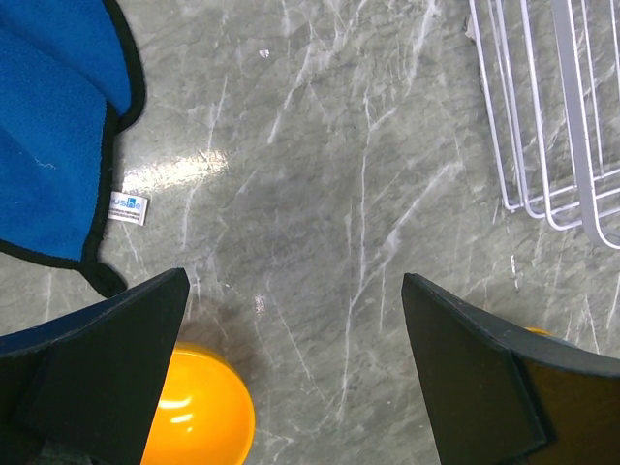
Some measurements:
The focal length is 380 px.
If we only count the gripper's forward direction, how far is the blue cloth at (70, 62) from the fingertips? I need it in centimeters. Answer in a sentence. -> Along the gripper's pointing direction, the blue cloth at (70, 62) lies ahead of the fingertips by 16.2 centimeters.
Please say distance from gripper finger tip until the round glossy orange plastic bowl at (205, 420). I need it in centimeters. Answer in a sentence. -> From the fingertips, the distance to the round glossy orange plastic bowl at (205, 420) comes to 19.5 centimeters.
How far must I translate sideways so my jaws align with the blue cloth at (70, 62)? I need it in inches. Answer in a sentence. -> Relative to the jaws, the side-to-side position of the blue cloth at (70, 62) is 6.0 inches left.
